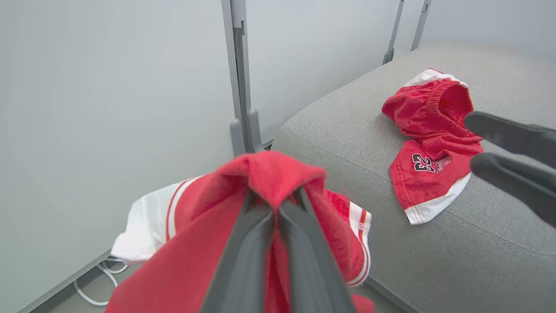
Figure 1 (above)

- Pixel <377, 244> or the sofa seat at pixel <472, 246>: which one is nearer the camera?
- the sofa seat at pixel <472, 246>
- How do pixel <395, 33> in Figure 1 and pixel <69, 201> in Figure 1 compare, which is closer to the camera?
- pixel <69, 201> in Figure 1
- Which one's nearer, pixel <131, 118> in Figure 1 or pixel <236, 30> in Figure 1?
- pixel <131, 118> in Figure 1
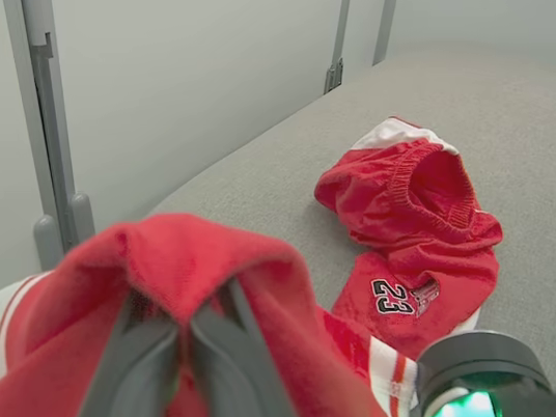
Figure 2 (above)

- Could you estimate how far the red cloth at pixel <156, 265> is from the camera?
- 83 millimeters
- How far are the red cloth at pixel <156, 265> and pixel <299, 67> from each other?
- 1402 millimeters
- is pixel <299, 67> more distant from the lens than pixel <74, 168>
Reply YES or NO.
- YES
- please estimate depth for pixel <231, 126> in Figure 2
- 1191 millimeters
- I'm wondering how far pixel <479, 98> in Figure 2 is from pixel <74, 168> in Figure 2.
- 663 millimeters
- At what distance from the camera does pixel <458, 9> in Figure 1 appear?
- 1176 millimeters
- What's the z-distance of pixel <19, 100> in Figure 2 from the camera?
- 629 millimeters
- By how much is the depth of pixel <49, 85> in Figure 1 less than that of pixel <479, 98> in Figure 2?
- 471 millimeters
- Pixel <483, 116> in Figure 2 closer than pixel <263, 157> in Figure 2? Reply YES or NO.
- NO
